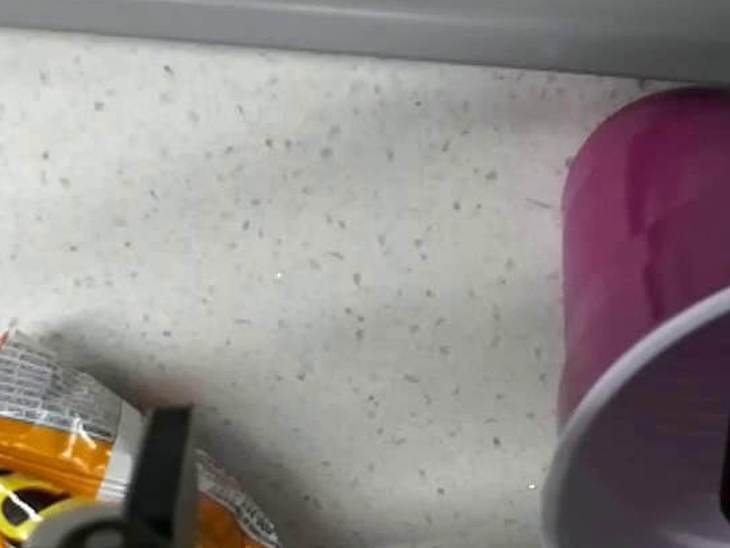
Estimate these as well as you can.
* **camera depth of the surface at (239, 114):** 10 inches
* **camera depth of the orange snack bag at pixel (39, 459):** 10 inches
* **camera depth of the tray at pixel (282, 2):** 9 inches
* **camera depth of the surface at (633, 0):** 9 inches
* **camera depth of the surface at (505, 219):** 10 inches
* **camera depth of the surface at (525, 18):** 9 inches
